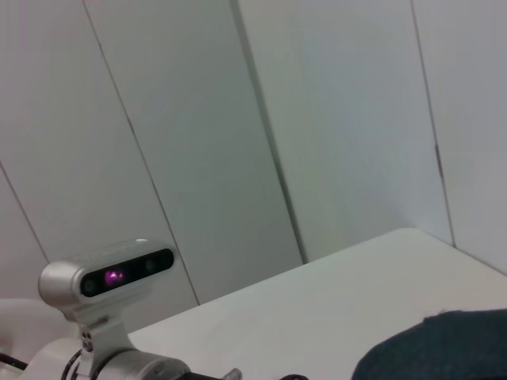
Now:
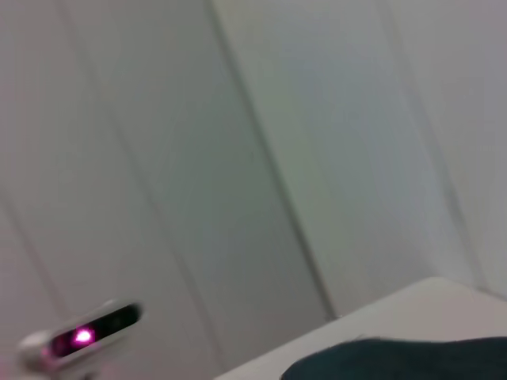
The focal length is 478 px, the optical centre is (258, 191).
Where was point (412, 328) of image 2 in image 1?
[373, 278]
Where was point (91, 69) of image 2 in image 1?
out of view
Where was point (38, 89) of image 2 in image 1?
out of view
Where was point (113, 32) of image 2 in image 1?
out of view
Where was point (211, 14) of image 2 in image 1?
out of view
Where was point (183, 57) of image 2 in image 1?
out of view
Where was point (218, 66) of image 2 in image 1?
out of view
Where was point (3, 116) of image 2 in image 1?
out of view
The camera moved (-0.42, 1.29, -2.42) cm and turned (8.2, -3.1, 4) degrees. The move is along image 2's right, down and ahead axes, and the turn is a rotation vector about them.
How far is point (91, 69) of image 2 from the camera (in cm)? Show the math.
In image 1: out of view, so can't triangulate
Estimated depth ~ 97.2 cm
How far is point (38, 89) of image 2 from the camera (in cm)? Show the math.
In image 1: out of view, so can't triangulate
Estimated depth ~ 95.8 cm
